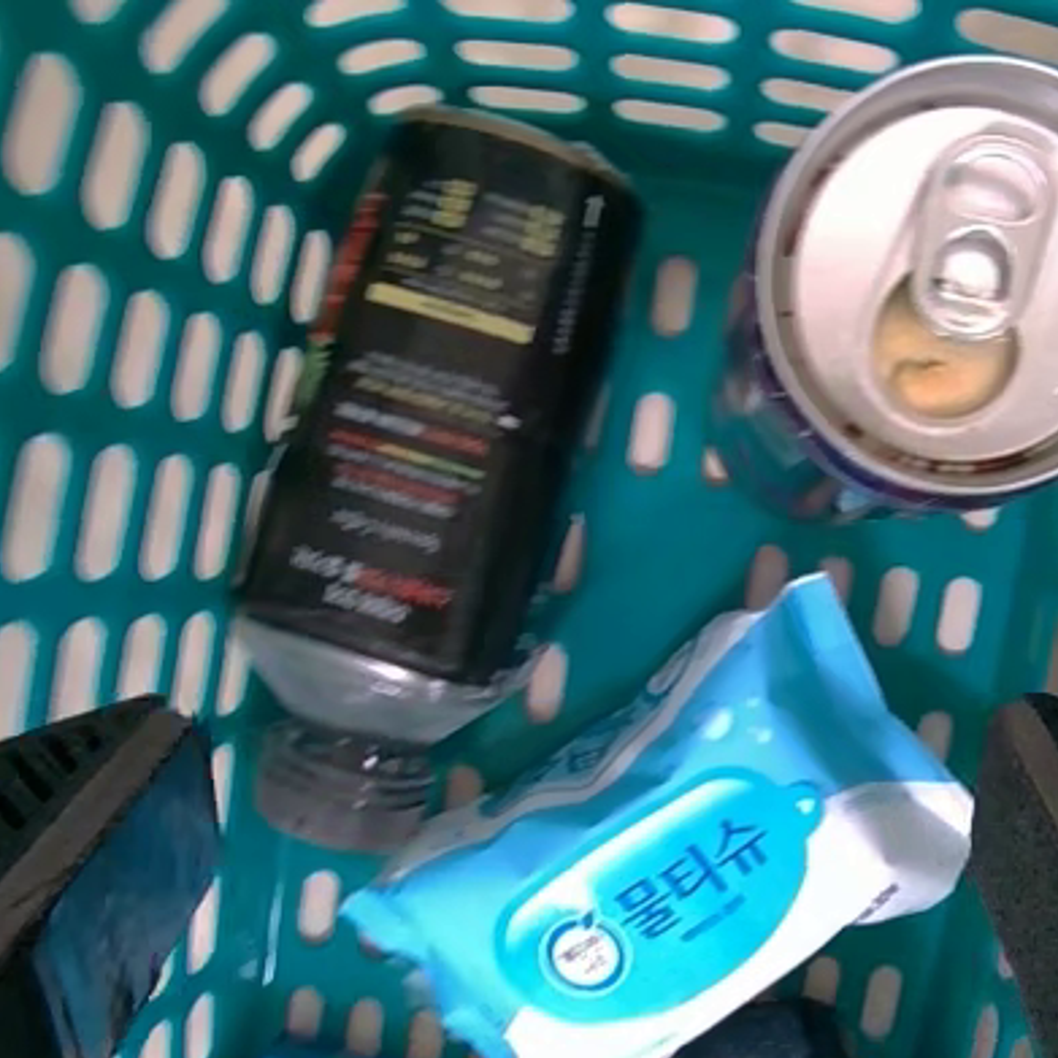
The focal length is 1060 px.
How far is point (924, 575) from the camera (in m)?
0.293
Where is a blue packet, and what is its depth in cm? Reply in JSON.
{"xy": [610, 905], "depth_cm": 24.1}
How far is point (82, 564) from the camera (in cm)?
19.8
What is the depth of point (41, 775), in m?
0.097
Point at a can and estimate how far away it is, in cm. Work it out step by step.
Pixel: (967, 285)
Opposite edges: (951, 60), (951, 510)
Size in pixels = 510 − 60 = 450 px
True size ≈ 5.7 cm
Distance = focal length × true size ÷ size in pixels = 1060 × 5.7 ÷ 450 = 13.4 cm
